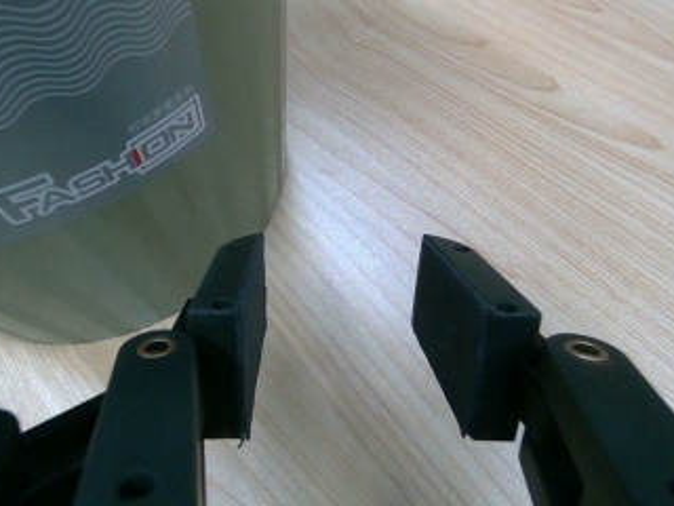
What's the camera depth reading for the bin at (64, 138)? Reply in plain English. In camera coordinates, the bin at (64, 138) has a depth of 78 millimeters.
How much distance separates the camera from the spot at pixel (279, 178)? Reply in plain English. Measured from the camera, the spot at pixel (279, 178) is 181 millimeters away.
Distance of the spot at pixel (519, 372) from the lens? Reply in plain English. The spot at pixel (519, 372) is at a depth of 79 millimeters.
whats closer to the camera the spot at pixel (390, 338) or the spot at pixel (207, 34)
Reply in plain English. When the spot at pixel (390, 338) and the spot at pixel (207, 34) are compared by distance to the camera, the closer is the spot at pixel (207, 34).
Camera-to-spot at pixel (211, 395) range? Reply in plain English. From the lens, the spot at pixel (211, 395) is about 76 millimeters away.
Say how far the spot at pixel (519, 372) is from the bin at (64, 138). Reply in plain English. The spot at pixel (519, 372) and the bin at (64, 138) sit about 89 millimeters from each other.
Give me the direct distance from the spot at pixel (540, 203) to the spot at pixel (390, 338). Reply in plain English. The spot at pixel (540, 203) and the spot at pixel (390, 338) sit about 86 millimeters from each other.
